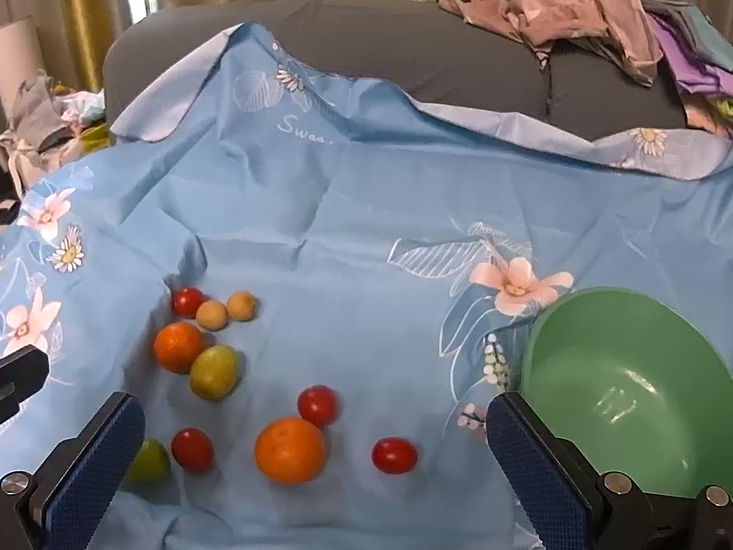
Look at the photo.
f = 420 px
Distance of the empty green bowl at column 633, row 392 relative to the yellow-green fruit at column 215, row 370? No need to be exact. Answer in a sentence.
Answer: The estimated distance from the empty green bowl to the yellow-green fruit is 35 cm.
The yellow-green fruit: how wide? No need to be exact. Answer in a sentence.
Answer: To grasp the yellow-green fruit, the gripper must open about 4 cm.
Estimate the distance from the camera to the yellow-green fruit. No need to be exact. Answer in a sentence.
Answer: The distance from the camera to the yellow-green fruit is 29 cm.
